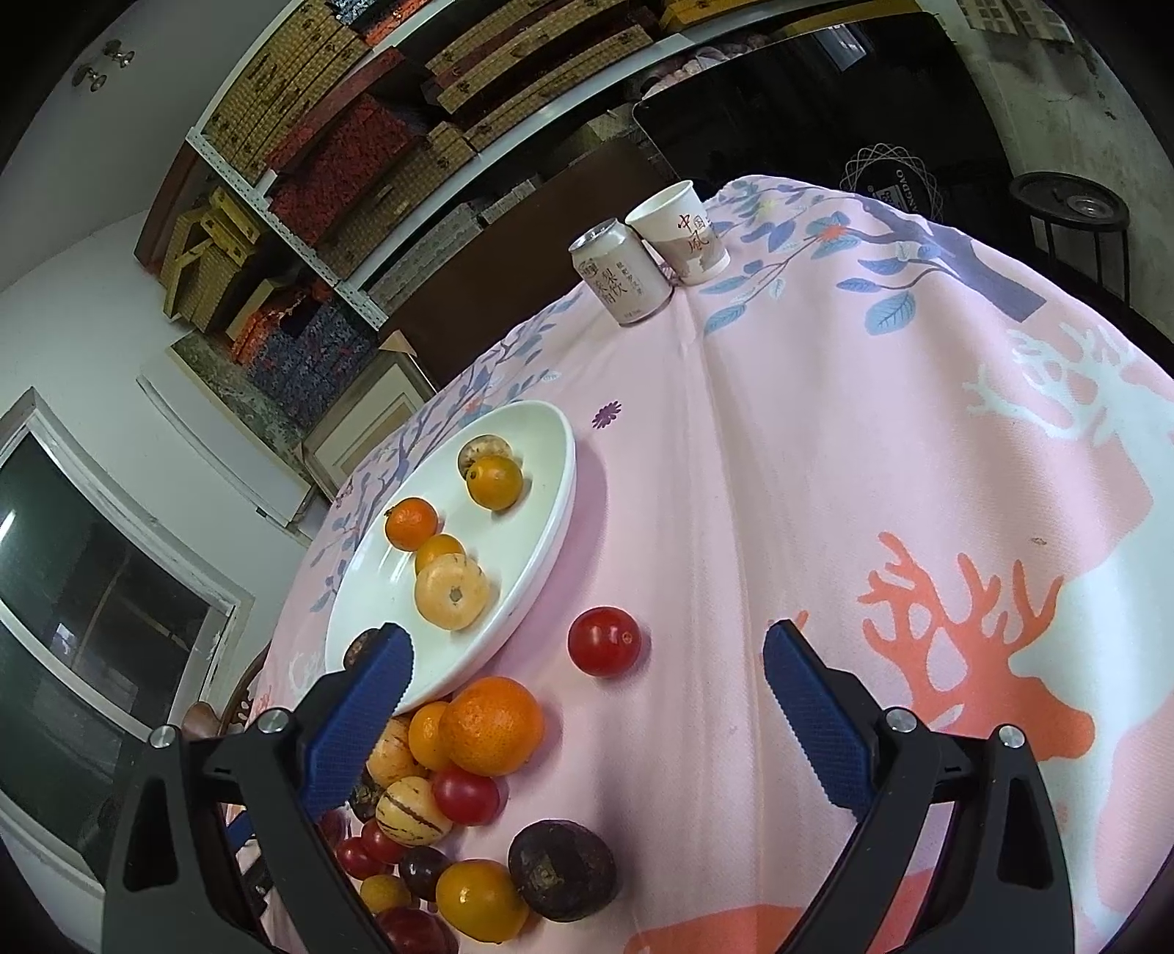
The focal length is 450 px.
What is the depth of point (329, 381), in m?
1.357
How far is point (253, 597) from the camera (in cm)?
113.6
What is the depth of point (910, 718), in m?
0.062
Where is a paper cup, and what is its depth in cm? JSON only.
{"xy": [670, 220], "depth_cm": 32.2}
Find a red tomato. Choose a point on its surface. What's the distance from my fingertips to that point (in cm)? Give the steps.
Where the fingertips would meet: at (594, 626), depth ≈ 12.9 cm
Red tomato: at (605, 641), depth ≈ 17.2 cm
Ahead = object depth - fingertip depth = 17.2 - 12.9 = 4.3 cm
Right of the fingertips ≈ 0.5 cm
Down from the fingertips ≈ 1.8 cm
Straight-line distance = sqrt(ahead^2 + right^2 + down^2) = sqrt(4.3^2 + 0.5^2 + 1.8^2) = 4.7 cm
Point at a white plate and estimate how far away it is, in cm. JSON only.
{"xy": [515, 544], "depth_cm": 27.8}
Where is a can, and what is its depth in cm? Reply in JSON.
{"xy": [609, 253], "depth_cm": 34.4}
